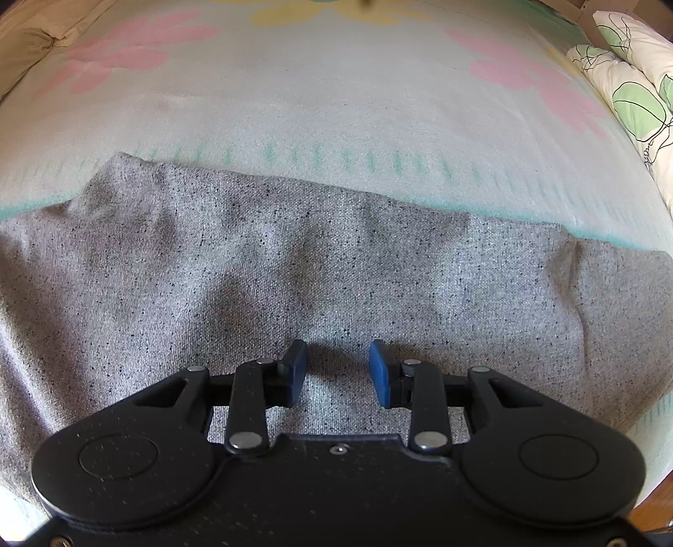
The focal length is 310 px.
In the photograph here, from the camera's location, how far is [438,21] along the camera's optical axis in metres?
0.347

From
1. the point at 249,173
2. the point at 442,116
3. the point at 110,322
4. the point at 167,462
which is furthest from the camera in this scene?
the point at 442,116

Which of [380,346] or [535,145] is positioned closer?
[380,346]

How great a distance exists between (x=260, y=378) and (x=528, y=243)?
174 millimetres

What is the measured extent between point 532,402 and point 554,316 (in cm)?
11.9

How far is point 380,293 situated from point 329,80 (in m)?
0.200

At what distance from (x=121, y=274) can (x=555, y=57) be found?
2.475 ft

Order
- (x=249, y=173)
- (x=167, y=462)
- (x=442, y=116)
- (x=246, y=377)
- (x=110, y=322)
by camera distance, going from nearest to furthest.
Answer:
(x=167, y=462), (x=246, y=377), (x=110, y=322), (x=249, y=173), (x=442, y=116)

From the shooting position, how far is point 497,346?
0.155 meters

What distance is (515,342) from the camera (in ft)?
0.514

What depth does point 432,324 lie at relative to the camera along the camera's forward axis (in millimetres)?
156

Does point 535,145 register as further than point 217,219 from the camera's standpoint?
Yes

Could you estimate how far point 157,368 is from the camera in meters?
0.130

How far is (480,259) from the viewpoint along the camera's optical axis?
16.9 cm

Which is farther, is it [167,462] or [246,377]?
[246,377]

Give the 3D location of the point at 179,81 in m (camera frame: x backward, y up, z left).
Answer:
(-0.221, 0.186, 0.151)

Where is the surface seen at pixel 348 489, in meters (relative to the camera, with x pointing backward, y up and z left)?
(-0.049, -0.038, -0.001)

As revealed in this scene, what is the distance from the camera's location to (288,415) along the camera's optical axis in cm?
13.5

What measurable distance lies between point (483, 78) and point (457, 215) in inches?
9.50

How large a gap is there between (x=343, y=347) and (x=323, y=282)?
0.112 feet

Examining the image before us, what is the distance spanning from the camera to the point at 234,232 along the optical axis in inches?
6.36

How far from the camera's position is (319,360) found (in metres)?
0.145

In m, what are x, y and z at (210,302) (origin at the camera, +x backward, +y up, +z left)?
(-0.144, -0.010, 0.064)
